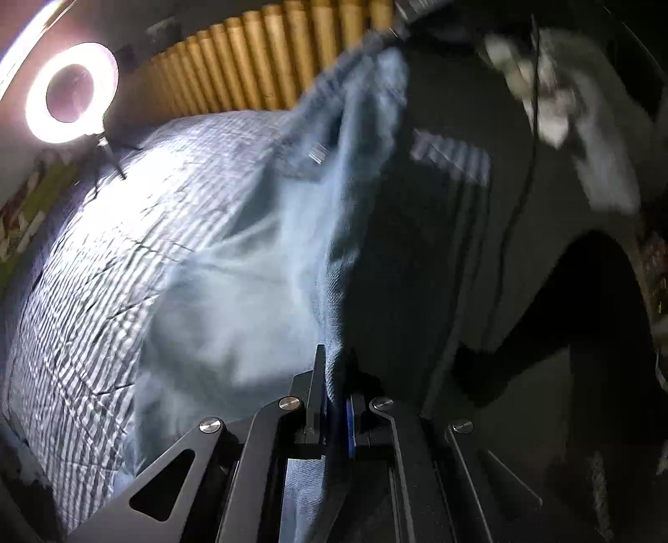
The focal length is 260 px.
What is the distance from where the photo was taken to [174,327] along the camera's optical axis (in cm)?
18.8

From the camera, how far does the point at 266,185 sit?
9.72 inches

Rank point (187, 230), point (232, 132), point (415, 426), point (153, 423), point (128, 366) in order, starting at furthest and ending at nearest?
1. point (232, 132)
2. point (187, 230)
3. point (128, 366)
4. point (153, 423)
5. point (415, 426)

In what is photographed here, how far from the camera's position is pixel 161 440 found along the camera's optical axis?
0.140m

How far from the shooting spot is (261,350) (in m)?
0.173

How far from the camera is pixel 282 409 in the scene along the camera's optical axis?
7.0 cm

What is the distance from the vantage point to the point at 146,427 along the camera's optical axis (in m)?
0.144

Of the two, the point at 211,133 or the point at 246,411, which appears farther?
the point at 211,133

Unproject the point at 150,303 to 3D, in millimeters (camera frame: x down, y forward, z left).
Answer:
(29, 265, 232)

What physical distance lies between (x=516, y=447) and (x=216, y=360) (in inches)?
10.96

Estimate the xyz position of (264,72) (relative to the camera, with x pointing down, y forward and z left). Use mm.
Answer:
(-525, 469, 177)

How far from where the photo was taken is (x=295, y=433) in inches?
2.63

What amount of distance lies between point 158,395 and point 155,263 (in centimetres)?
21.0

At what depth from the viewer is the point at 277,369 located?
16.3 centimetres

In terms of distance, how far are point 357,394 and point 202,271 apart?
0.636 feet

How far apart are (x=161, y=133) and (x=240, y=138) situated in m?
0.415

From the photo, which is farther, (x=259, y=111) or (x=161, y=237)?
(x=259, y=111)
